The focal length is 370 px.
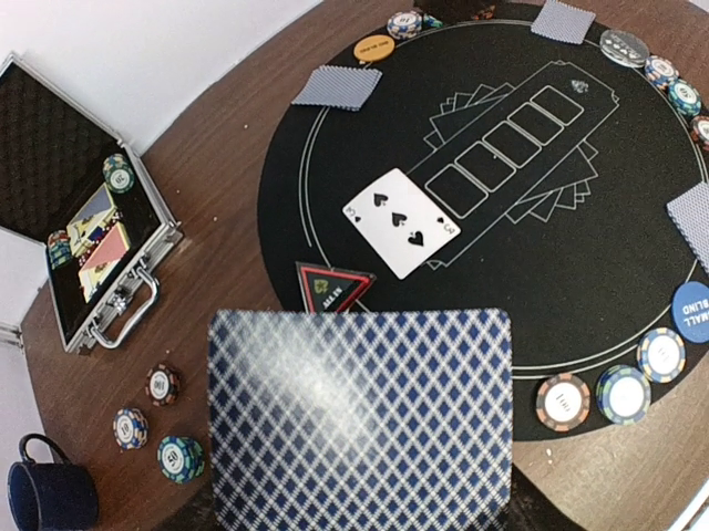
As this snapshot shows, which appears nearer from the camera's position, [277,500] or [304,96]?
[277,500]

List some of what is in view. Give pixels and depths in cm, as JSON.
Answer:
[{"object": "red triangle marker", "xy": [332, 288], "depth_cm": 29.6}]

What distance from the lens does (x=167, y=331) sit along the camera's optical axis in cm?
33.8

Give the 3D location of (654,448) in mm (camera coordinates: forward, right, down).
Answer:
(194, 210, 125)

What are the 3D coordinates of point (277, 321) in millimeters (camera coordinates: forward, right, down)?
(70, -17, 9)

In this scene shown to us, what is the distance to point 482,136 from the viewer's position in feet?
1.012

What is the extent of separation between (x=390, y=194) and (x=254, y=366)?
26.4 cm

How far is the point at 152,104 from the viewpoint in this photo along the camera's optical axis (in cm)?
43.4

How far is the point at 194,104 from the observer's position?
0.454 m

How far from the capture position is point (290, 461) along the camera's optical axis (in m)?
0.065

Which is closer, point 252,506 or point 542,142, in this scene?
point 252,506

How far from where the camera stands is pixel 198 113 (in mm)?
441

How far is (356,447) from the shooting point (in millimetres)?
66

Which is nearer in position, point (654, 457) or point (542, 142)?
point (654, 457)

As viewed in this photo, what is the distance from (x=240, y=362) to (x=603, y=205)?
30.0cm

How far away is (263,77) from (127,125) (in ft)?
0.687

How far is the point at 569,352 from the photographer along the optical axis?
23.4 centimetres

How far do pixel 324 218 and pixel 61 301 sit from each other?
365mm
